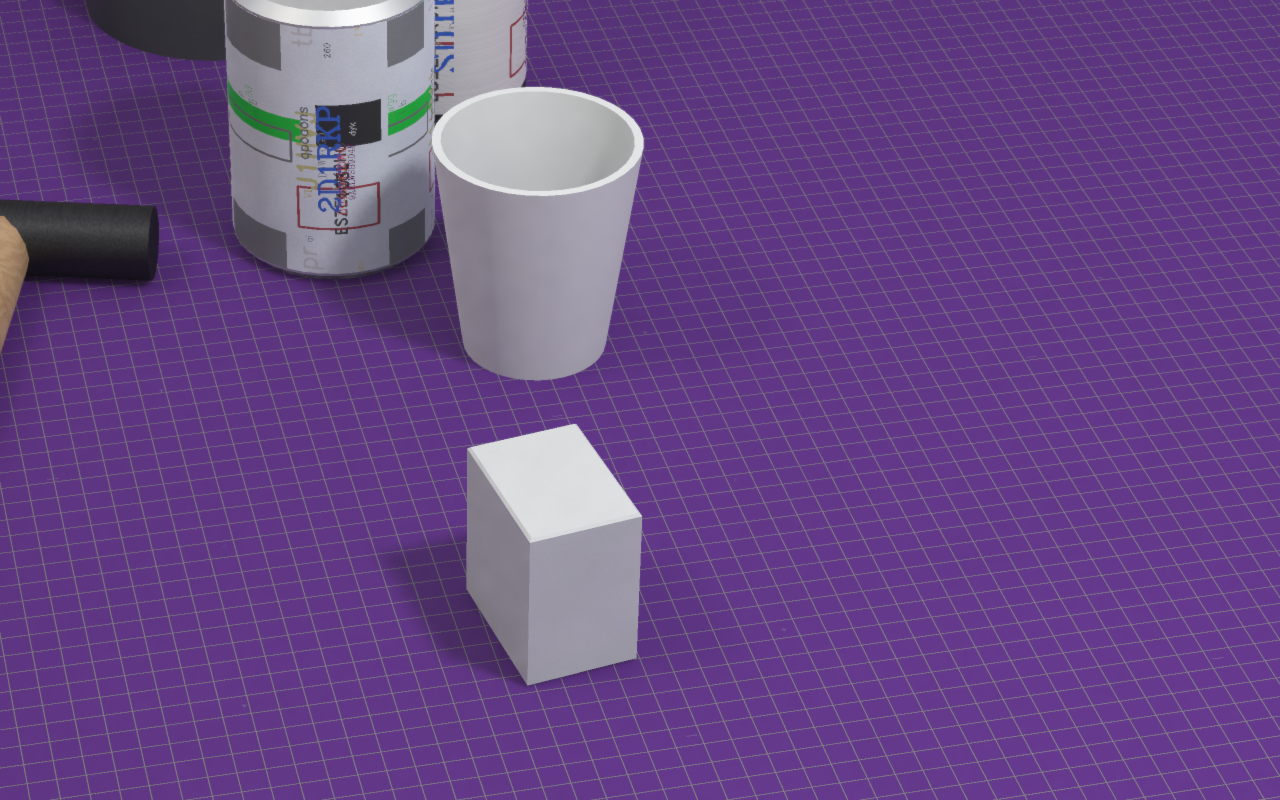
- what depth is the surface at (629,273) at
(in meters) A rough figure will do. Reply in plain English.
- I'd estimate 1.3 meters.
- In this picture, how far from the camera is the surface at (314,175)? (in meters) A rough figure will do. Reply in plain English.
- Close to 1.2 meters.
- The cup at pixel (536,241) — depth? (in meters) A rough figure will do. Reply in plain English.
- Roughly 1.2 meters from the viewpoint.
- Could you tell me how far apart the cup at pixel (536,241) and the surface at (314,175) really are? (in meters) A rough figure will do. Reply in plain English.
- I'd say 0.1 meters.
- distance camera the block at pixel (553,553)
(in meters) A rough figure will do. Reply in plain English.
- It's 1.1 meters away.
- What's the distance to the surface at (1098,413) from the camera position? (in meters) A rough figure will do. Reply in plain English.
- The camera is 1.2 meters from the surface at (1098,413).
